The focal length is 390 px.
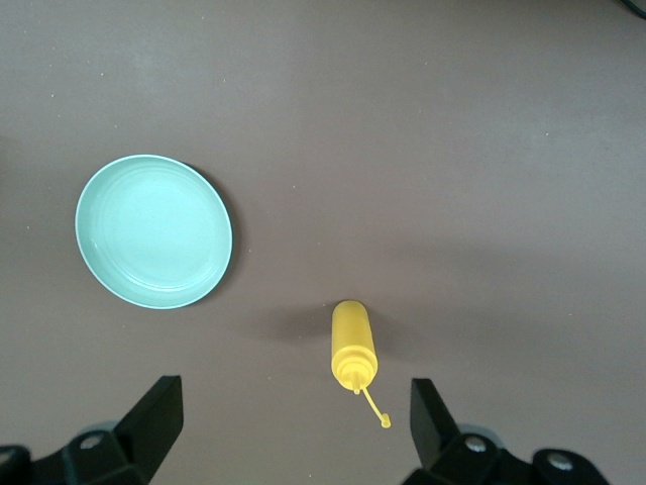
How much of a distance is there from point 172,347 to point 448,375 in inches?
15.56

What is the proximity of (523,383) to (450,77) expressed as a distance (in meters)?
0.429

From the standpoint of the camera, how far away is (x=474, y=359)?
546 mm

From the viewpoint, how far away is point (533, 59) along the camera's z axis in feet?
1.488

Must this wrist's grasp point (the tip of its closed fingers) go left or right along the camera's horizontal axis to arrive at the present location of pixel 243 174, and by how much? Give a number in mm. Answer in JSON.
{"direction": "left", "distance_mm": 92}

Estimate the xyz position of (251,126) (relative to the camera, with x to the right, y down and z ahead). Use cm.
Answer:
(-9.0, -14.4, 47.8)

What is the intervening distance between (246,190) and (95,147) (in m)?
0.198

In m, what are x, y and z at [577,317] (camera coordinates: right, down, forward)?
(0.345, 0.100, 0.529)

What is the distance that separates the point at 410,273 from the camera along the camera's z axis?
51.9 cm

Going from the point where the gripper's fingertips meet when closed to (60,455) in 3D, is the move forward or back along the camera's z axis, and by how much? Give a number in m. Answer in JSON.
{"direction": "back", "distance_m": 0.061}

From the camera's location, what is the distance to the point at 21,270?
1.739ft

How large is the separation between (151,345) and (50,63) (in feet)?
1.250

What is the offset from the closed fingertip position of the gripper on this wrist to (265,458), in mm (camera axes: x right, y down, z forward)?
(-81, 268, 432)

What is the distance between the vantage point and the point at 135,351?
0.556 metres

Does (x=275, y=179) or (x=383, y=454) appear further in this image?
(x=383, y=454)

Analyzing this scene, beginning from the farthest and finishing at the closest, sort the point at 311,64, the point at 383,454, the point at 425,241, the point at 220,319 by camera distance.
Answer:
the point at 383,454 → the point at 220,319 → the point at 425,241 → the point at 311,64

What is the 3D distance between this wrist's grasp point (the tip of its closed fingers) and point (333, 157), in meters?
0.363

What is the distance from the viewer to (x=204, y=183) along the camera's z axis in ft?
1.564

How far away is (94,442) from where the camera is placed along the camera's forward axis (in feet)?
0.341

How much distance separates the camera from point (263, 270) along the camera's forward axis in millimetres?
523

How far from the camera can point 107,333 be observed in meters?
0.551

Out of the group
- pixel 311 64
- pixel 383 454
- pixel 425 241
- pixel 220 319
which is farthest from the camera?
pixel 383 454

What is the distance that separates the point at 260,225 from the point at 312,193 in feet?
0.260

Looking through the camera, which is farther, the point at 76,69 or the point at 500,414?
the point at 500,414

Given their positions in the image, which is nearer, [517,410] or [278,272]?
[278,272]

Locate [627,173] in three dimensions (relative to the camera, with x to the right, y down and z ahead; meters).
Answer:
(0.376, -0.088, 0.482)

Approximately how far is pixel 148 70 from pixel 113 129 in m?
0.086
